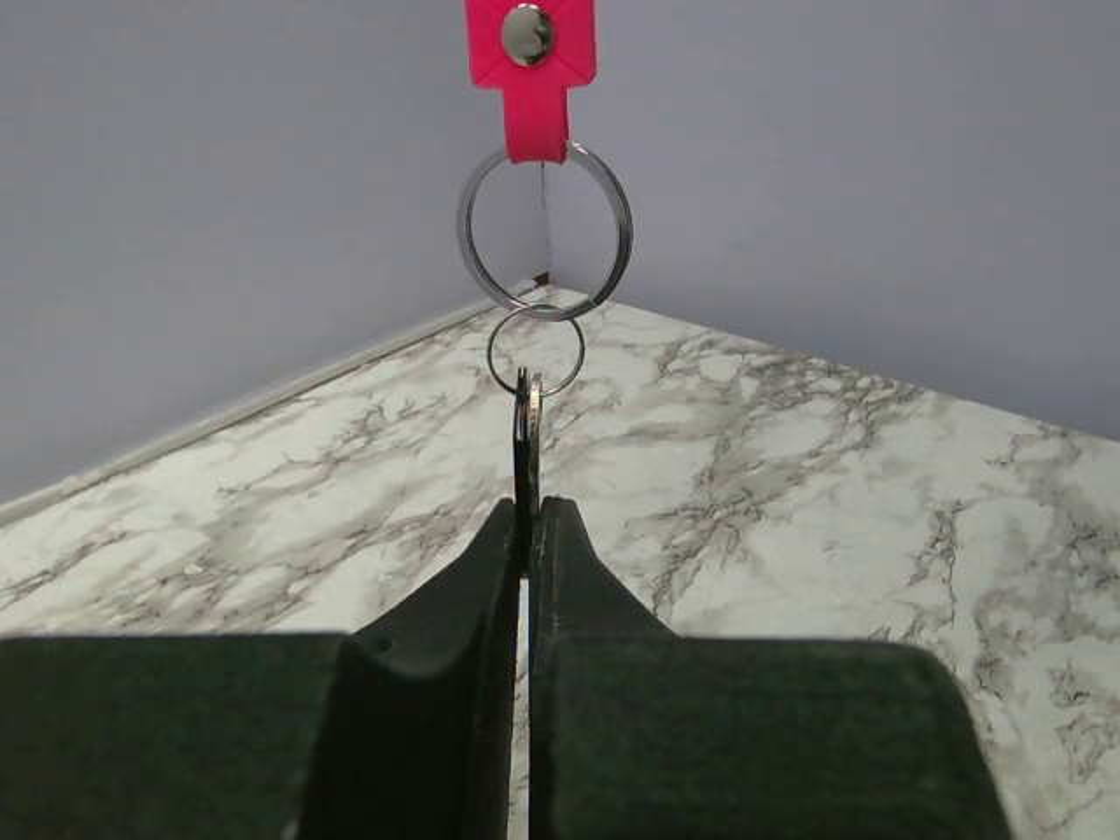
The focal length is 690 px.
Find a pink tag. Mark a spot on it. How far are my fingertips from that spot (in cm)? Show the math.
Where the fingertips would meet: pixel (533, 514), depth ≈ 14.9 cm
Pink tag: pixel (534, 91), depth ≈ 10.4 cm
Forward = object depth - fingertip depth = 10.4 - 14.9 = -4.5 cm
Right of the fingertips ≈ 0.2 cm
Down from the fingertips ≈ -7.0 cm
Total distance = √(forward² + right² + down²) = √((-4.5)² + 0.2² + (-7.0)²) = 8.3 cm
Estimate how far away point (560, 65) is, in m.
0.10
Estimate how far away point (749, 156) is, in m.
0.66
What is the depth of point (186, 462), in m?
0.53
